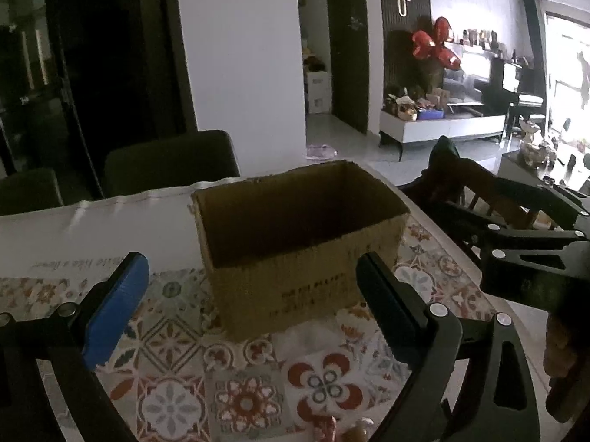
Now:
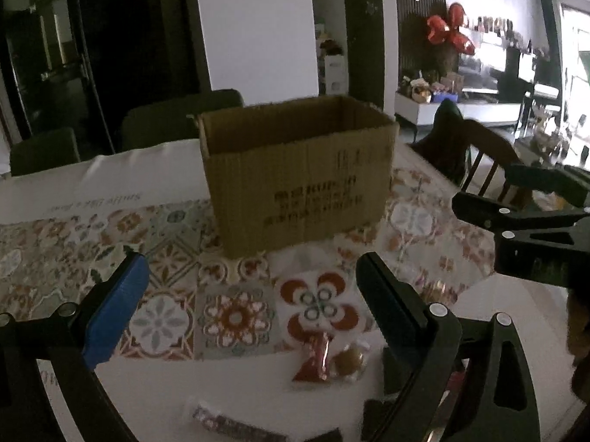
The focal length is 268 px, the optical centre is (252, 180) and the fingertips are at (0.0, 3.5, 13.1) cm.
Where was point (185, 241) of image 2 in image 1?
[185, 320]
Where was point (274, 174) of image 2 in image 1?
[283, 279]
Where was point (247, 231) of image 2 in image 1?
[252, 320]
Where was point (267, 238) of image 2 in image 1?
[272, 324]
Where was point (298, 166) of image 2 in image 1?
[307, 269]
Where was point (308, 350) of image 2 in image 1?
[318, 433]
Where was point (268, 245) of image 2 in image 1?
[272, 328]
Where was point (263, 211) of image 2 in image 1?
[270, 306]
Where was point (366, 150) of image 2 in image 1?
[376, 242]
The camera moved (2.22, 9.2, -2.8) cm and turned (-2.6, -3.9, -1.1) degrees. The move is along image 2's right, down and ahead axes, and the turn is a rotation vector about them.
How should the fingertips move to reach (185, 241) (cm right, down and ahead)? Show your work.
Same point in image 1: (185, 320)
Lens distortion: too large to triangulate
Depth ~ 37.5 cm
Right of the camera ~ -9.8 cm
Down from the camera ~ 8.9 cm
From the fingertips = (right, down, depth) - fingertips = (-9.8, 8.9, 37.5) - (0.0, 3.5, 13.1) = (-9.8, 5.4, 24.4) cm
Would closing now pinch that exact spot? no
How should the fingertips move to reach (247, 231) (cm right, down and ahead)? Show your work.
Same point in image 1: (252, 320)
Lens distortion: too large to triangulate
Depth ~ 31.1 cm
Right of the camera ~ -0.5 cm
Down from the camera ~ 6.1 cm
From the fingertips = (right, down, depth) - fingertips = (-0.5, 6.1, 31.1) - (0.0, 3.5, 13.1) = (-0.5, 2.6, 18.0) cm
Would closing now pinch that exact spot? no
